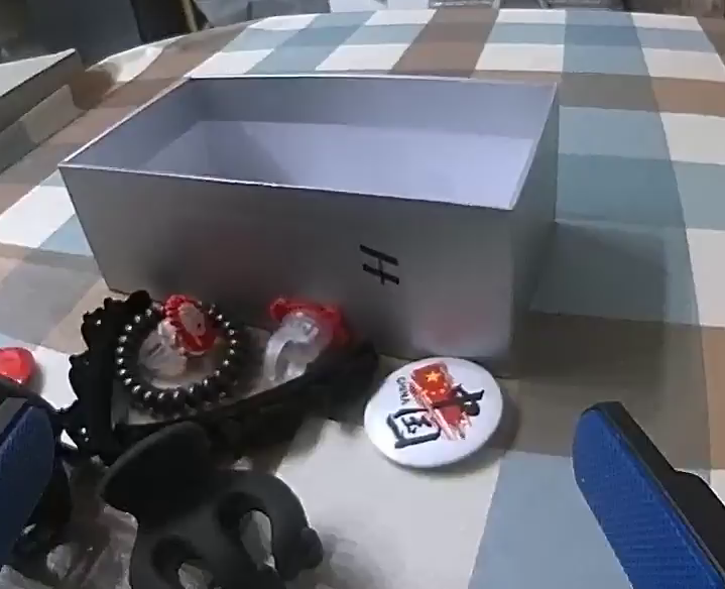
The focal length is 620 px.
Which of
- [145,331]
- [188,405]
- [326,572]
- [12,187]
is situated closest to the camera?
[326,572]

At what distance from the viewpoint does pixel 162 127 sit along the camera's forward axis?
28.2 centimetres

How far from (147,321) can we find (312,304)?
0.220 feet

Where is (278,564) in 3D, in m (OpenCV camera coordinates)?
(-0.019, 0.064, 0.137)

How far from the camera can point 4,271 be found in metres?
0.291

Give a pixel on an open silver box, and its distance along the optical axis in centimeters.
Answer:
(299, 251), 19.8 centimeters

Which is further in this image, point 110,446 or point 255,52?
point 255,52

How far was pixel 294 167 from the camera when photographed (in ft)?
0.944

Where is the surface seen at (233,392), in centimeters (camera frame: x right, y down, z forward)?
(-4.4, 3.4, 20.8)

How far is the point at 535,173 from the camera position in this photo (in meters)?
0.192

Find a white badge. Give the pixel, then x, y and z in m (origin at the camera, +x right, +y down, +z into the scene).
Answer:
[433, 413], at (0.021, 0.036, 0.185)

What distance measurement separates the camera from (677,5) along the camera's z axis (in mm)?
1358

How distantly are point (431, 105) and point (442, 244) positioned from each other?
97 millimetres

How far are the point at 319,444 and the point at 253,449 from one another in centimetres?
2.0

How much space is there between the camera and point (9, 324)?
25.5 centimetres

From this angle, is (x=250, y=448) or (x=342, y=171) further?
(x=342, y=171)

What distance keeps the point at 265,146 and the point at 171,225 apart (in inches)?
3.35

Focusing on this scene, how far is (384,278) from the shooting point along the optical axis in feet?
0.627

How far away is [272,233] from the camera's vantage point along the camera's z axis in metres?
0.197
